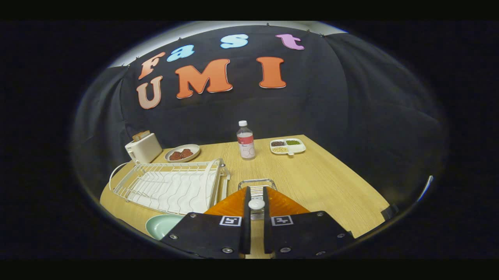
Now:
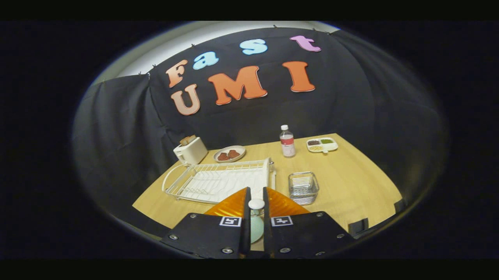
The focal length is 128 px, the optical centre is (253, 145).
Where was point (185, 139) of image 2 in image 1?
[138, 134]
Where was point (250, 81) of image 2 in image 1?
[217, 74]
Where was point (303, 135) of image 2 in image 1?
[267, 136]
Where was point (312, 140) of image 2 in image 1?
[276, 141]
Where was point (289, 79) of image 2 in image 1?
[260, 74]
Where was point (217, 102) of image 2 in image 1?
[178, 96]
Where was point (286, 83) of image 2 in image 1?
[255, 78]
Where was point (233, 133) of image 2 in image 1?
[190, 130]
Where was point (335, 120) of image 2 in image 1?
[304, 120]
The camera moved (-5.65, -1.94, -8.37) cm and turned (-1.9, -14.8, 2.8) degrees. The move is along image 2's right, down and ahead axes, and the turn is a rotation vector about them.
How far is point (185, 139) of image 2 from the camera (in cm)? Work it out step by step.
In image 1: (138, 134)
Lens distortion: too large to triangulate
Depth ≈ 69.0 cm
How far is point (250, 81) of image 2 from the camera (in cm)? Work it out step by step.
In image 1: (217, 74)
Lens distortion: too large to triangulate
Depth ≈ 68.6 cm
